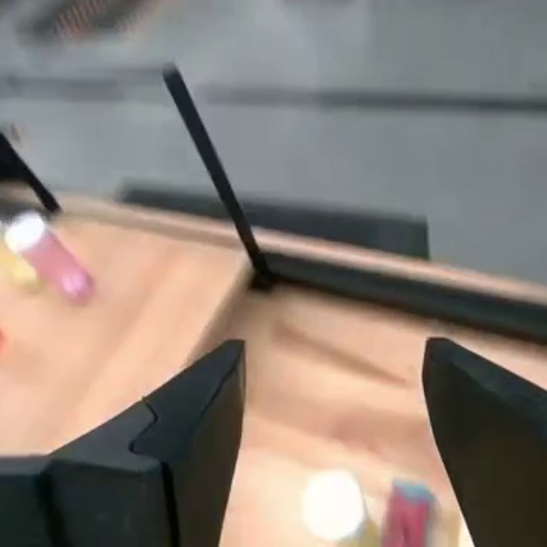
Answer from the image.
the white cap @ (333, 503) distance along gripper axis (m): 0.068
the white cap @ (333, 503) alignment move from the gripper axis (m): 0.006 right, 0.111 down
